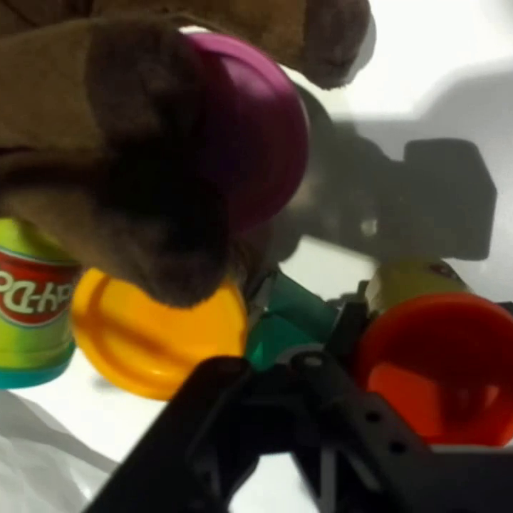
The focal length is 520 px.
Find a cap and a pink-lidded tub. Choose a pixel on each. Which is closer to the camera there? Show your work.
Cap: pixel (146, 340), depth ≈ 16.2 cm
Pink-lidded tub: pixel (256, 123), depth ≈ 14.0 cm
Compare the depths: 14.0 < 16.2
Answer: pink-lidded tub
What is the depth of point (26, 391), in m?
0.231
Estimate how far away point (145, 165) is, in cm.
12.1
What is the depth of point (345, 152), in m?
0.189
